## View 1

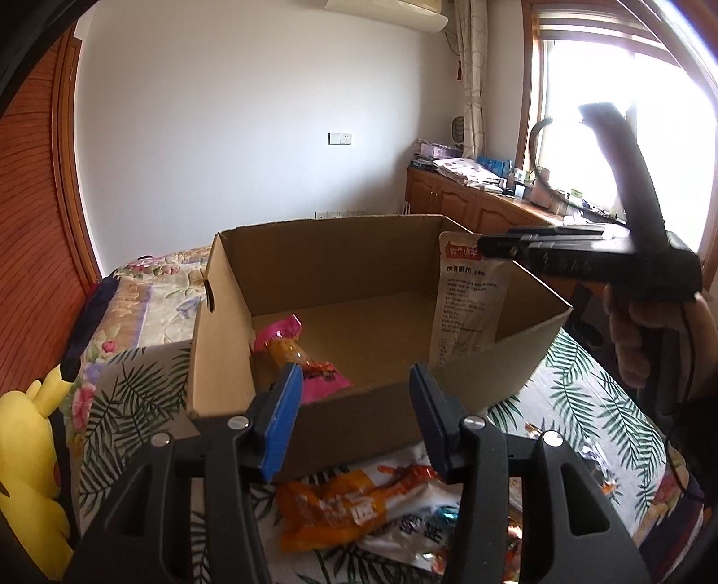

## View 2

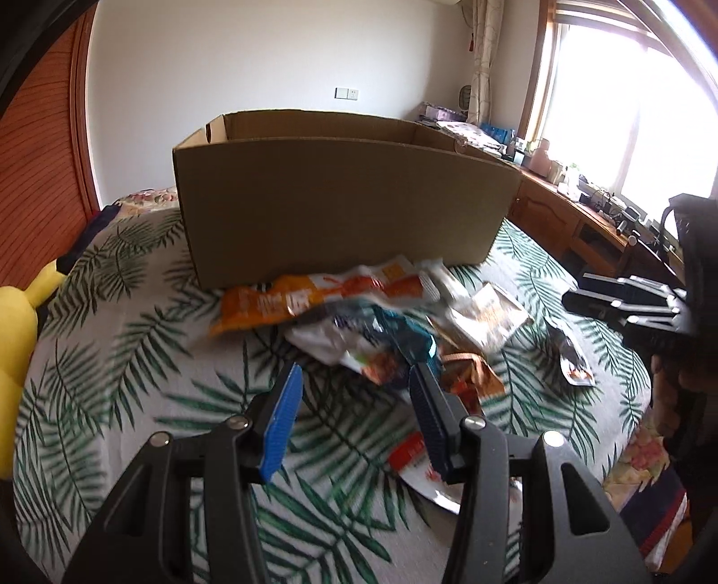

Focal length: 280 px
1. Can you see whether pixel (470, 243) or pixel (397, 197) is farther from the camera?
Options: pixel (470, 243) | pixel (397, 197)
pixel (470, 243)
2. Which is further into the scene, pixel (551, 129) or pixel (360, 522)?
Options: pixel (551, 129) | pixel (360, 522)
pixel (551, 129)
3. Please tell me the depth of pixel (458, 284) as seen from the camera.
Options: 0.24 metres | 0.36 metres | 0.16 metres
0.24 metres
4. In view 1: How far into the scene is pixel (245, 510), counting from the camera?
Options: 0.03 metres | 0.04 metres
0.04 metres
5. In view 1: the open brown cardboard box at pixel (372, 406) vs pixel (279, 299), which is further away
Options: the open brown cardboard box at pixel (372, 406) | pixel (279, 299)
pixel (279, 299)
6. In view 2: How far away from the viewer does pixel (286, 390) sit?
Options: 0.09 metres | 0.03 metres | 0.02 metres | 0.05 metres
0.09 metres
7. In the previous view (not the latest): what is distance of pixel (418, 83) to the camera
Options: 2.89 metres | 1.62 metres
1.62 metres
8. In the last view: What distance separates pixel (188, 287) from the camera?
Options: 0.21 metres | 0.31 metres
0.21 metres
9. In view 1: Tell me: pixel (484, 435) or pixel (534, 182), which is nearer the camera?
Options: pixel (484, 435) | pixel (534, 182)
pixel (484, 435)
